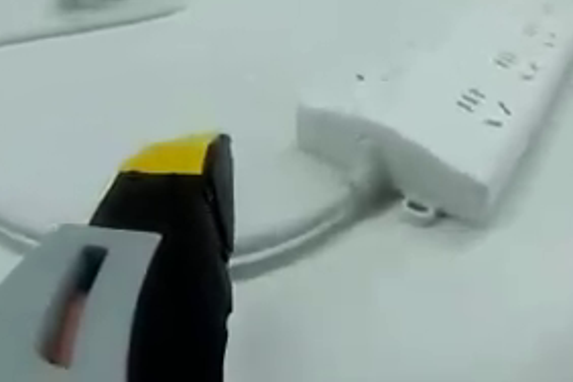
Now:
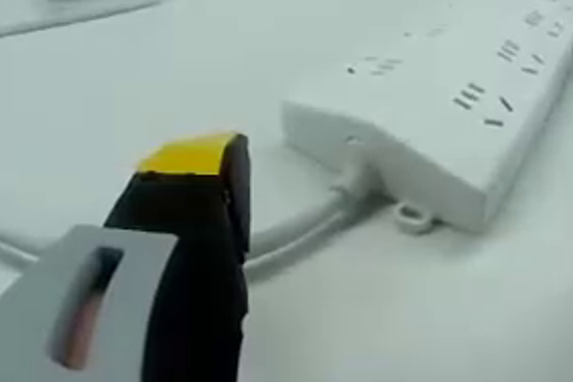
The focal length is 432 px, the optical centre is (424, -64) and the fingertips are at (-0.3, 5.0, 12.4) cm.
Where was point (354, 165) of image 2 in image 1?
[364, 162]
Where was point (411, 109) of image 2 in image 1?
[417, 112]
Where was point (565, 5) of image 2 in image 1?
[561, 17]
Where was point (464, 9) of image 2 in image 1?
[465, 20]
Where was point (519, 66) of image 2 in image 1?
[516, 73]
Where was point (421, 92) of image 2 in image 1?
[426, 96]
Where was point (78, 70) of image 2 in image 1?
[94, 76]
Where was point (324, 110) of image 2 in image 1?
[336, 112]
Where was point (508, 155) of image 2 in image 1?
[507, 153]
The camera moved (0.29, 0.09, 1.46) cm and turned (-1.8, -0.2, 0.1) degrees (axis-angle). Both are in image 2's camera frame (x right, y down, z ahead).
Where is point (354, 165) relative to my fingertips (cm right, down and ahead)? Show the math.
Match in image 1: (364, 162)
Lens distortion: large, but it has little effect on this depth
Corrected for the turn = (364, 162) rotated by (1.8, 0.2, -0.1) degrees = (367, 145)
Disparity in y = 145 − 165 = -20 px
Pixels from centre = 145 − (-64) = 209 px
Depth = (focal length × move down − pixels from centre × move ahead) / disparity = (432 × 0.09 − 209 × 1.46) / (-20) = (38.88 − 305.14) / (-20) = -266.26 / (-20) = 13.3 cm
Right of the camera ≈ -2.4 cm
Down from the camera ≈ 7.9 cm
From the fingertips = (right, down, depth) − fingertips = (-2.4, 7.9, 13.3) − (-0.3, 5.0, 12.4) = (-2.1, 2.9, 0.9) cm
Between the fingers? no
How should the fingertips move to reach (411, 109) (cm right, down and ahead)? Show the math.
Match in image 1: (417, 112)
Lens distortion: small
Corrected for the turn = (417, 112) rotated by (1.8, 0.2, -0.1) degrees = (419, 96)
Disparity in y = 96 − 109 = -13 px
Pixels from centre = 96 − (-64) = 160 px
Depth = (focal length × move down − pixels from centre × move ahead) / disparity = (432 × 0.09 − 160 × 1.46) / (-13) = (38.88 − 233.6) / (-13) = -194.72 / (-13) = 15.0 cm
Right of the camera ≈ -0.5 cm
Down from the camera ≈ 6.4 cm
From the fingertips = (right, down, depth) − fingertips = (-0.5, 6.4, 15.0) − (-0.3, 5.0, 12.4) = (-0.2, 1.4, 2.6) cm
Between the fingers? no
